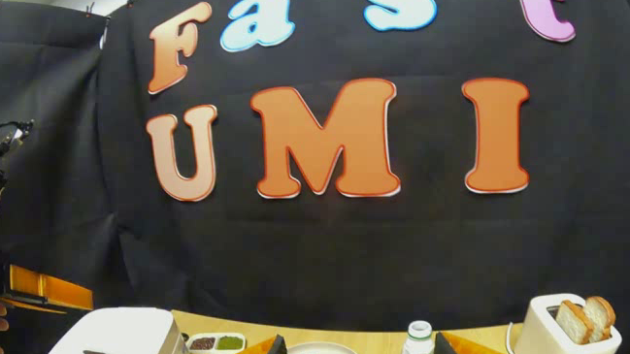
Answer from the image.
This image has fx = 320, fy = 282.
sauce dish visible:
yes
